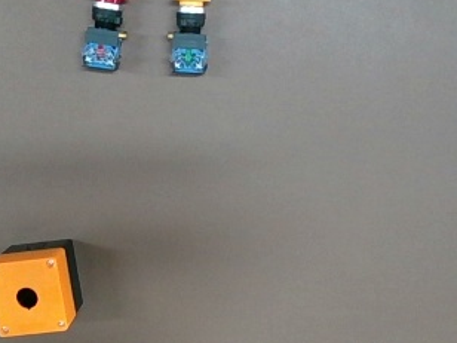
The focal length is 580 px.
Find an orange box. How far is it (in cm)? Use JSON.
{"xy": [33, 276], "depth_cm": 56.5}
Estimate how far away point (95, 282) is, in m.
0.632
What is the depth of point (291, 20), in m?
0.586
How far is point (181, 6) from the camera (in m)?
0.561
